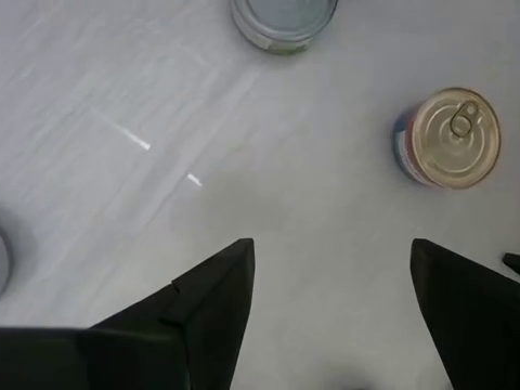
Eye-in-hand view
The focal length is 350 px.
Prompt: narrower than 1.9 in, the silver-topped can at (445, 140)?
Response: No

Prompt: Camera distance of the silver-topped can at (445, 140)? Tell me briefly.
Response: The estimated depth of the silver-topped can at (445, 140) from the camera is 29.3 cm.

